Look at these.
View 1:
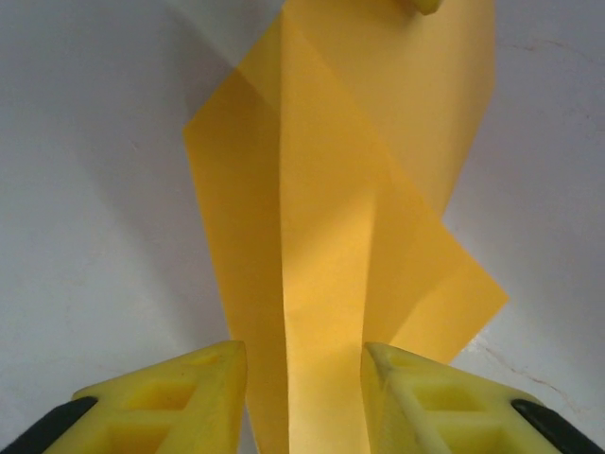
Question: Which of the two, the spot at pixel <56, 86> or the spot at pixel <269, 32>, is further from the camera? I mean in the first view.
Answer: the spot at pixel <269, 32>

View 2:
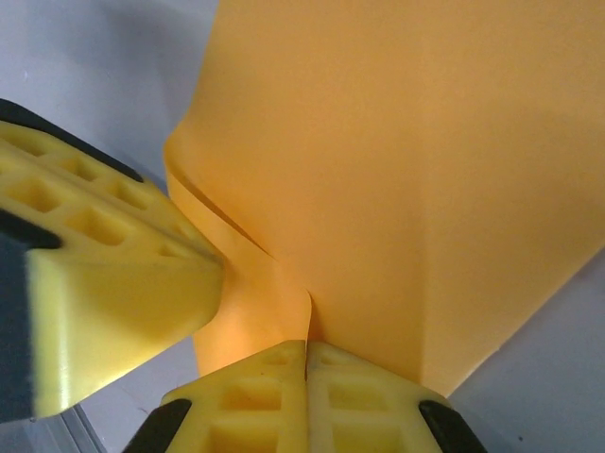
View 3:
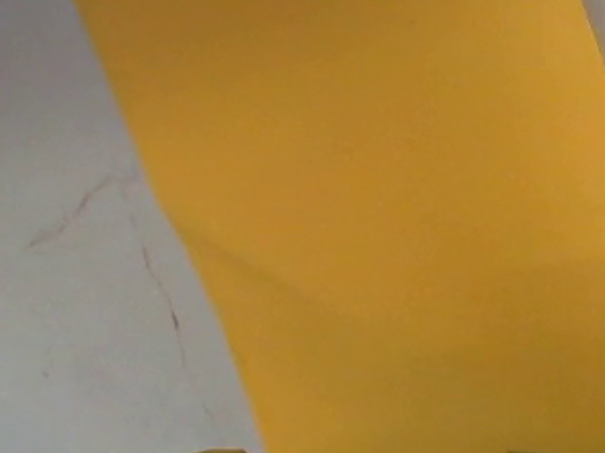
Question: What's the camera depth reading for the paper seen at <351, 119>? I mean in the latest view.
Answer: 149 millimetres

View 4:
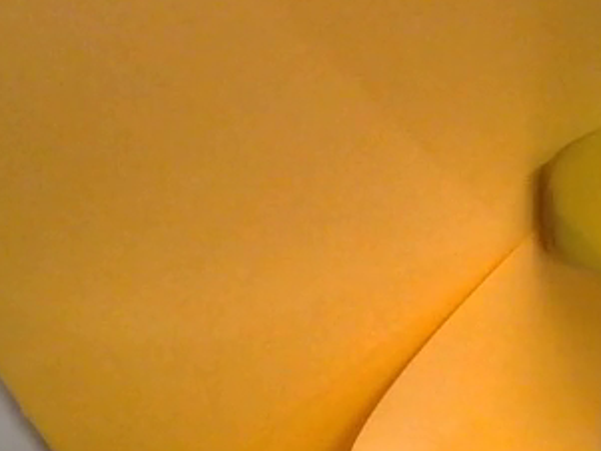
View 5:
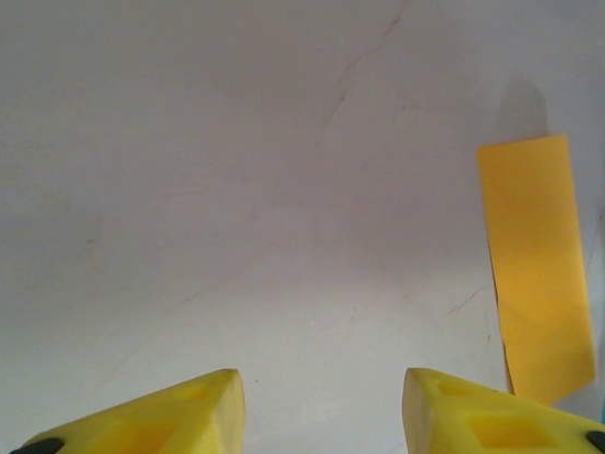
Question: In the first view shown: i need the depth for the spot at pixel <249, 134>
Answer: 129 millimetres

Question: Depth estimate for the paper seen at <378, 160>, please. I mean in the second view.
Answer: 75 millimetres

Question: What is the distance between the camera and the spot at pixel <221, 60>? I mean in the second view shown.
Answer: 99 millimetres

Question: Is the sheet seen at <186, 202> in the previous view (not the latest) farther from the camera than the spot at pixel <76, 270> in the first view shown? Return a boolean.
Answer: false

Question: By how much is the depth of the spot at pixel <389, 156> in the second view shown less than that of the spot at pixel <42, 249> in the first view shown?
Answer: 33 millimetres

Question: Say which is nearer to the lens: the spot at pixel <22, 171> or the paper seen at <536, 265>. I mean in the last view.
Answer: the spot at pixel <22, 171>

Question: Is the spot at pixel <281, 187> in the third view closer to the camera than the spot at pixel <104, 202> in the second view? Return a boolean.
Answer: false

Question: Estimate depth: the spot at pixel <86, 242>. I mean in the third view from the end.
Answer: 194 millimetres

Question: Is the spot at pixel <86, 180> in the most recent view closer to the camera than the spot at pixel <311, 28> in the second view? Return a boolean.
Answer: false

